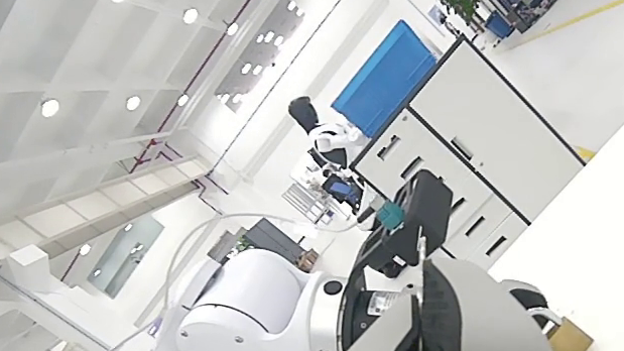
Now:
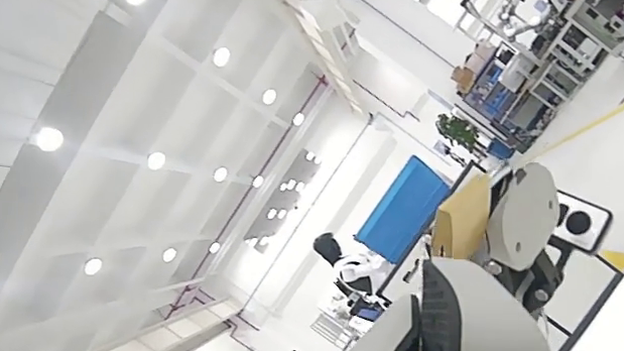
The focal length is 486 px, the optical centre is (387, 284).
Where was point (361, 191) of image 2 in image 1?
[345, 53]
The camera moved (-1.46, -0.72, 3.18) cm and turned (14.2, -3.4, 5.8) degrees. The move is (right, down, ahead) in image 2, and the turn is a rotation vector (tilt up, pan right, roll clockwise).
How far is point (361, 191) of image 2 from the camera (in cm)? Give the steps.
In image 1: (345, 53)
Lens distortion: small
With the camera's turn undone = (345, 53) rotated by (-14.2, 3.4, -5.8) degrees = (361, 192)
Parallax in y = 192 - 191 = 1 px, too small to triangulate
Depth ≈ 695.7 cm
